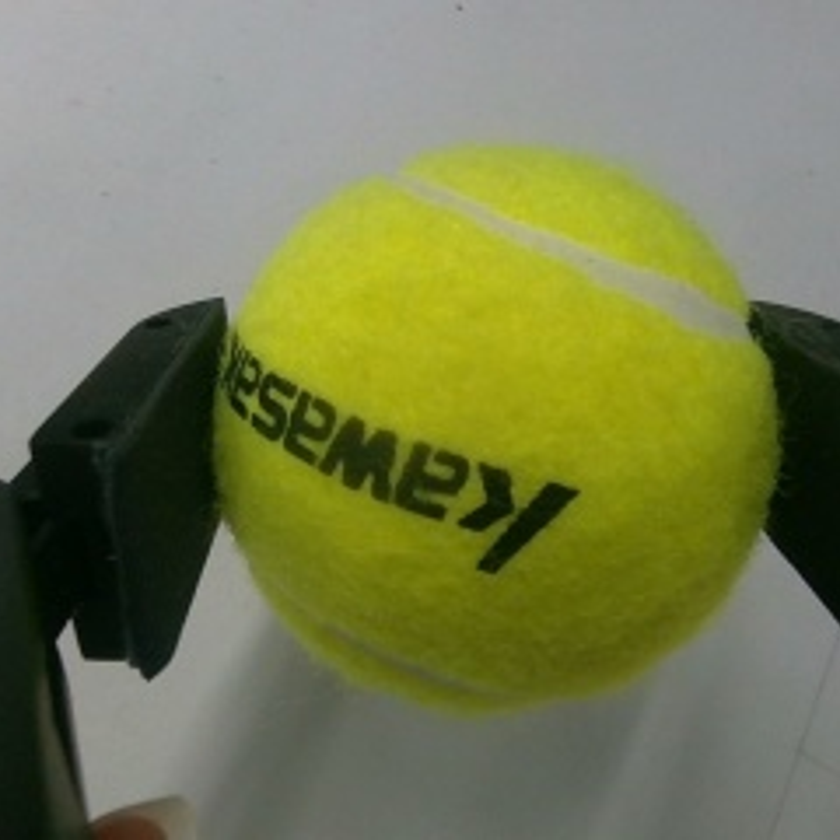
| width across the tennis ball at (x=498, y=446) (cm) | 6.9 |
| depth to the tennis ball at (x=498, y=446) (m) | 0.079 |
